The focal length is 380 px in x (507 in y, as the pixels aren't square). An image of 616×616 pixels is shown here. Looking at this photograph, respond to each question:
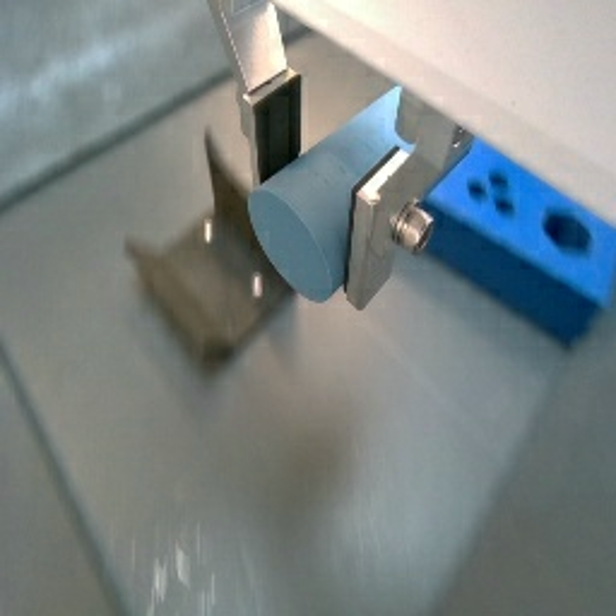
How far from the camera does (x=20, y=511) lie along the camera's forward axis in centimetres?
24.1

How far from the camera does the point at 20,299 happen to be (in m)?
0.354

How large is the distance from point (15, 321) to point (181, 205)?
176 mm

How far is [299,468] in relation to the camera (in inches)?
11.18

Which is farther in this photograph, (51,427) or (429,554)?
(51,427)

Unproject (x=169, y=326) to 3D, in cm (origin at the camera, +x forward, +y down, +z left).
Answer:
(34.2, 1.3, 12.0)

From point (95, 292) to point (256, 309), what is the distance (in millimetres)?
159

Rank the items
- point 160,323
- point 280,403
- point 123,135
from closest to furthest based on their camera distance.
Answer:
point 280,403
point 160,323
point 123,135

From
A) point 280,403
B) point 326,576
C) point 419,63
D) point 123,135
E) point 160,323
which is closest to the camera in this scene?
point 419,63

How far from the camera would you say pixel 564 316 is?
1.054 feet

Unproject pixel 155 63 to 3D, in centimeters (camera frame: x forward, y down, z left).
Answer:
(48.5, -23.9, 19.0)

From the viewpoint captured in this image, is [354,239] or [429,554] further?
[429,554]

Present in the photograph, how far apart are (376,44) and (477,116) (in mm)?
24

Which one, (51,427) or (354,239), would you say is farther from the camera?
(51,427)

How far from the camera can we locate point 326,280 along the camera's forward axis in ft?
0.422

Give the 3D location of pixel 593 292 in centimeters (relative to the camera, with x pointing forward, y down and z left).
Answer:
(30.1, -0.9, -23.6)

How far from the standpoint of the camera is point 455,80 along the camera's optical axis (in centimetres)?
6.7

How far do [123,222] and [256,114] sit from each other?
0.327 metres

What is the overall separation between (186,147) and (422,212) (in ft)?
1.367

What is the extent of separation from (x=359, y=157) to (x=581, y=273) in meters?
0.275

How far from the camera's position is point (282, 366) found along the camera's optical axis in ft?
1.061

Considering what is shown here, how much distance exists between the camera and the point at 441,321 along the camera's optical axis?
0.347 metres

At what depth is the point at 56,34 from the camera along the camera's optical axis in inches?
17.04
